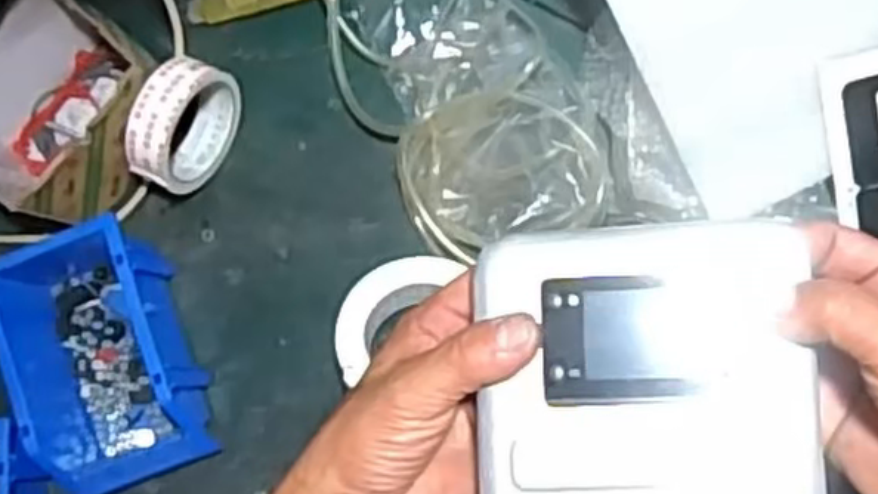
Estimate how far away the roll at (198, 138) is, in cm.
73.3
